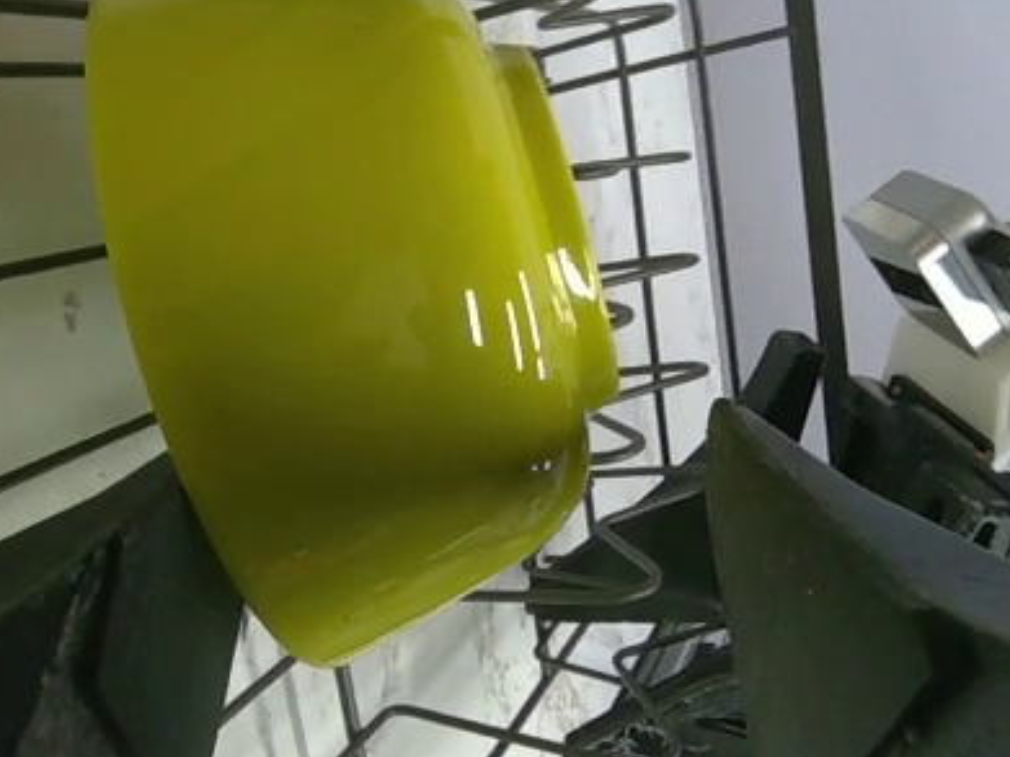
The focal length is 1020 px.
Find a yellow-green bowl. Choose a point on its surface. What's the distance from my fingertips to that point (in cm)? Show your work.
Where the fingertips would meet: at (481, 436), depth: about 14.9 cm
Yellow-green bowl: at (355, 267), depth: about 10.2 cm
Forward = object depth - fingertip depth = 10.2 - 14.9 = -4.7 cm
Right of the fingertips: about -1.2 cm
Down from the fingertips: about -2.3 cm
Straight-line distance = sqrt(forward^2 + right^2 + down^2) = sqrt((-4.7)^2 + (-1.2)^2 + (-2.3)^2) = 5.4 cm
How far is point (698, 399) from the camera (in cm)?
64.0
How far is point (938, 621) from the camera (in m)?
0.074
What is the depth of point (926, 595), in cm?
8.1
